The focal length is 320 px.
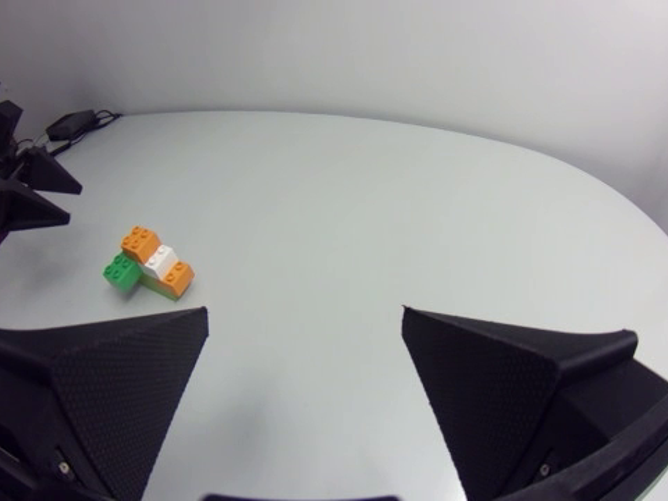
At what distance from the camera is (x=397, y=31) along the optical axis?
458mm

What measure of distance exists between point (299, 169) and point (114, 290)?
0.321 metres

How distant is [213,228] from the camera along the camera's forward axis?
0.395 meters

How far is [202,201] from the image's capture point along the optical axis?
436 mm

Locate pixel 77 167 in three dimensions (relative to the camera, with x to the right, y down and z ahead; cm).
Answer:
(-63.3, -19.9, 57.5)

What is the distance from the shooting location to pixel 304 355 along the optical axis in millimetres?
276

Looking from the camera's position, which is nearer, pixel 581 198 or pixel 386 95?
pixel 581 198

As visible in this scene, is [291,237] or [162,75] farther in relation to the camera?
[162,75]

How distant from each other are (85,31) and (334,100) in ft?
2.701

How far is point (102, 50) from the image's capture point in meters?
0.606

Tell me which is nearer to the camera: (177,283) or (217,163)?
(177,283)

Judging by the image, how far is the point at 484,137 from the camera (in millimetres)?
559

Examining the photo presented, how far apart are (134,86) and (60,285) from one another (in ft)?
2.197

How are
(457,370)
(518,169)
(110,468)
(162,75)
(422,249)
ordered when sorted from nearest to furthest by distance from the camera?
(110,468)
(457,370)
(422,249)
(518,169)
(162,75)

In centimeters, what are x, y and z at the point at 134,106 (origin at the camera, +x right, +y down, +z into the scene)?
(-60.3, -43.6, 75.2)

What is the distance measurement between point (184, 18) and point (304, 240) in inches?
23.87

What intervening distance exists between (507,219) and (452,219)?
0.271 feet

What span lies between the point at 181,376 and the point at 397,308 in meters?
0.247

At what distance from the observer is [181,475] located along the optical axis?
0.635 ft

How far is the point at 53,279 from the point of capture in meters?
0.337

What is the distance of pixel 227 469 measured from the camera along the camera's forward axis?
0.663 feet

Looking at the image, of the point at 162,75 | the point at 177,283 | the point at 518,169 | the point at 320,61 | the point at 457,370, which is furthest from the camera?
the point at 162,75

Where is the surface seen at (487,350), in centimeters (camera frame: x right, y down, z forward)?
(3.6, 2.4, 6.6)
